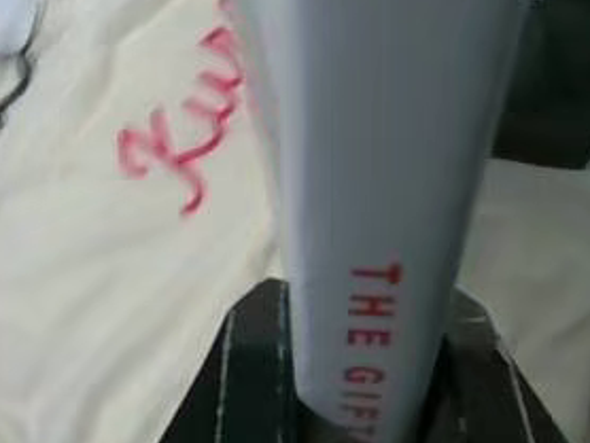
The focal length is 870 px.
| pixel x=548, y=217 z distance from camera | 0.292 m |
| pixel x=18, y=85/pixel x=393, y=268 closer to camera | pixel x=393, y=268 |
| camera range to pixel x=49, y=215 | 0.360 m |
